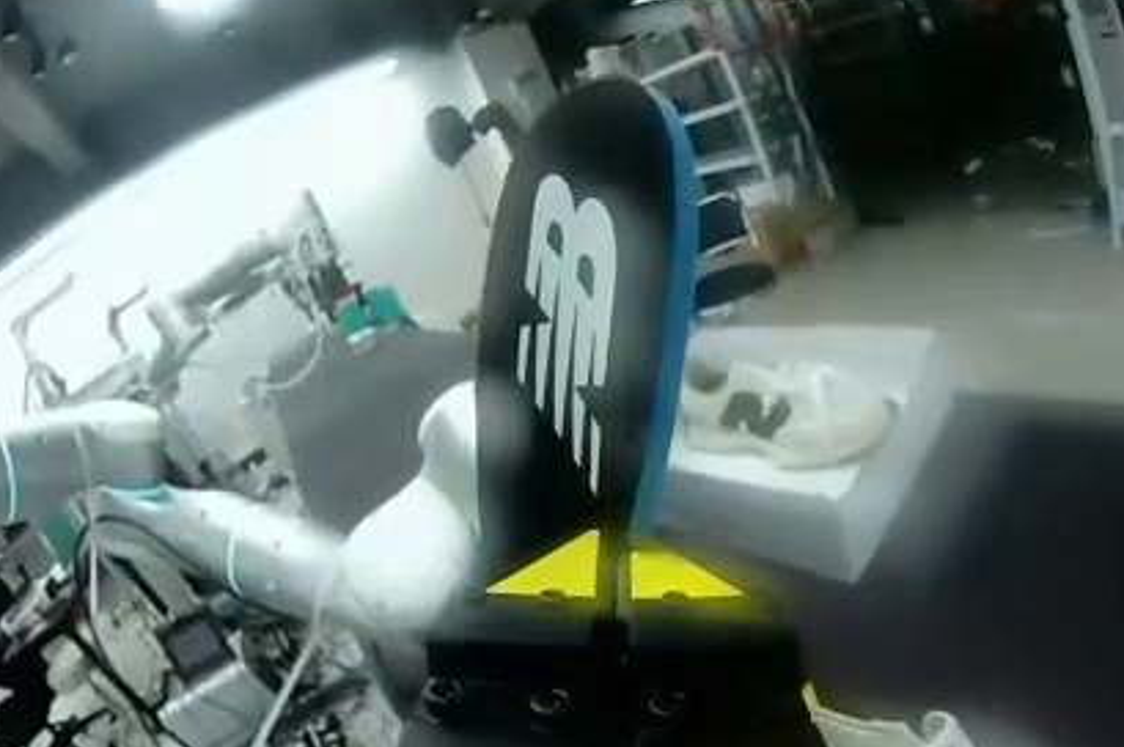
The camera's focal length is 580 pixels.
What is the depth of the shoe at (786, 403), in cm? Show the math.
Actual span ≈ 11.7 cm
Endpoints: (785, 468), (788, 366)
Span in the image = √((788 − 785)² + (468 − 366)²) = 102 px
Depth = focal length × actual span ÷ span in the image = 580 × 11.7 ÷ 102 = 66.5 cm
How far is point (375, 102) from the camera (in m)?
4.29
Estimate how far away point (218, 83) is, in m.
3.52
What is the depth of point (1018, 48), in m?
2.96
